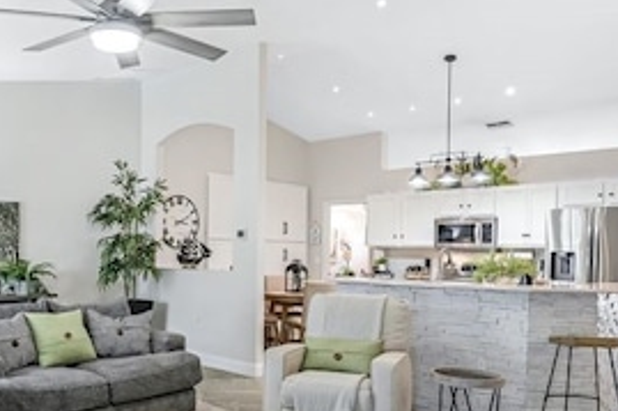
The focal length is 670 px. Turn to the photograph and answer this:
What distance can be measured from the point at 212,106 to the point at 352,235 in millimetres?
3755

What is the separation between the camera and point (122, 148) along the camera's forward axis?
7212 mm

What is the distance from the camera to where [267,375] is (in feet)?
14.0

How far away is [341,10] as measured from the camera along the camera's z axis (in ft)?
19.0

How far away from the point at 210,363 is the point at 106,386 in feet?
8.52

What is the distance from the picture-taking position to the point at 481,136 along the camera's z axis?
833 centimetres

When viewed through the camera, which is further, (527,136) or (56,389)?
(527,136)

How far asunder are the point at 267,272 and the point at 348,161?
1885 mm

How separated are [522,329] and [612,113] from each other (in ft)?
11.5

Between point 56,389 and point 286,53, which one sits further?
point 286,53

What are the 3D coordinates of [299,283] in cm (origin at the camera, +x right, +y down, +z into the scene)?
(-16, 105, 899)

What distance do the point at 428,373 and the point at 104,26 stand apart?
347 cm

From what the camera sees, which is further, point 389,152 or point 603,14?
point 389,152

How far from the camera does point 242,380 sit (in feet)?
20.4

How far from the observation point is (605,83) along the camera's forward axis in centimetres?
715

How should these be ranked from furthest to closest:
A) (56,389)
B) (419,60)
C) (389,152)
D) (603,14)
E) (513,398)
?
(389,152) → (419,60) → (603,14) → (513,398) → (56,389)

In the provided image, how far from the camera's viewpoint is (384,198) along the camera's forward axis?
29.3ft

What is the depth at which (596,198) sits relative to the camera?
749cm

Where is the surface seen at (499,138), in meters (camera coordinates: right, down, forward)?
(2.12, -0.74, 8.21)

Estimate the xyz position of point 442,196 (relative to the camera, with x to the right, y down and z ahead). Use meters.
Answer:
(1.56, -0.09, 8.55)

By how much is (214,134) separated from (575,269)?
435 centimetres

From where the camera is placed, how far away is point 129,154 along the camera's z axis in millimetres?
7253

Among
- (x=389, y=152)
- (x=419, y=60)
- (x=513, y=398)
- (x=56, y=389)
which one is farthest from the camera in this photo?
(x=389, y=152)
